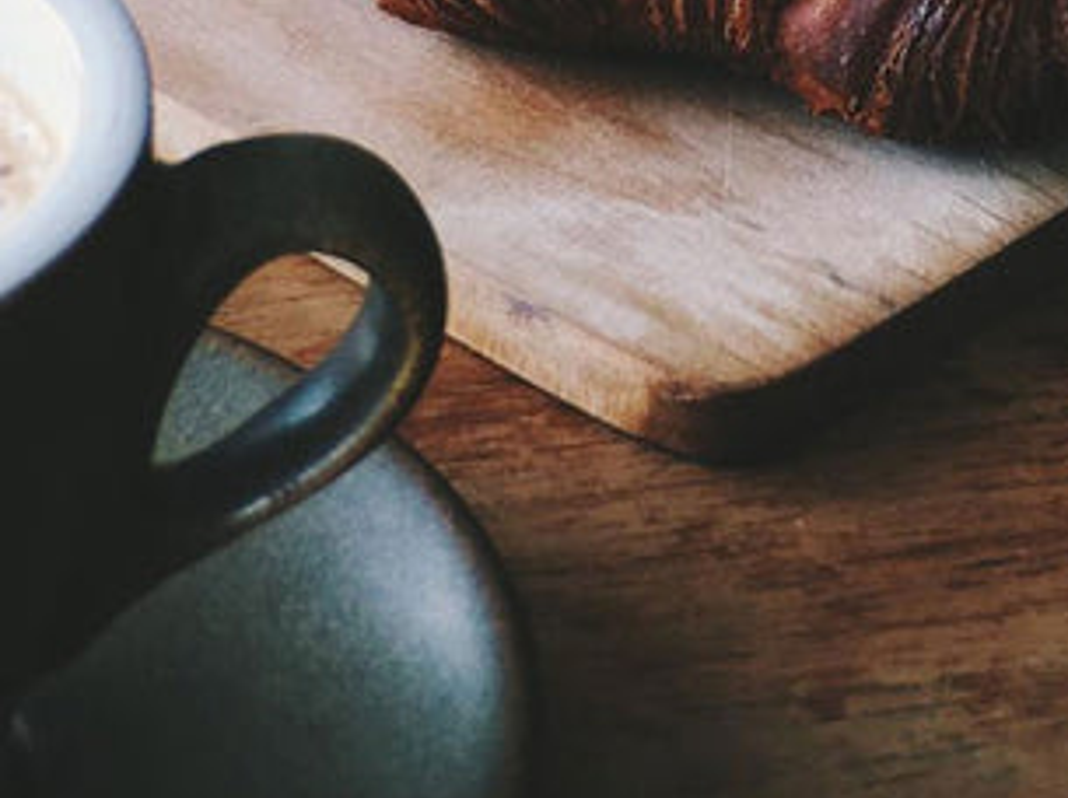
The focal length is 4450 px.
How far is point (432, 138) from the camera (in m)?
0.59
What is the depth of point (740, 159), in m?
0.58
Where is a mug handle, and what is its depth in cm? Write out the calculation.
Pixel: (330, 393)
Edge pixels: (236, 537), (334, 138)
Span in pixels = √((334 − 236)² + (537 − 138)²) = 411 px
Actual span ≈ 4.3 cm
Depth = focal length × actual span ÷ span in pixels = 4450 × 4.3 ÷ 411 = 46.6 cm
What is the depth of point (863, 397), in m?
0.56
